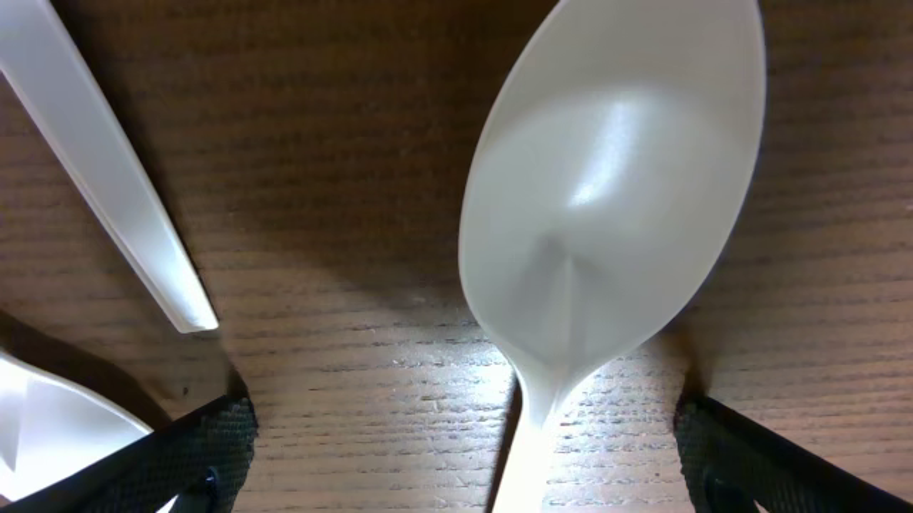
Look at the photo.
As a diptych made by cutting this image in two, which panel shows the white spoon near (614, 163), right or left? right
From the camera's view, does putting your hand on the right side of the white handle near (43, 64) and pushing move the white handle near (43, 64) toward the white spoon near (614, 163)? no
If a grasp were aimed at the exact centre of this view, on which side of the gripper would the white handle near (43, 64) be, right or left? left
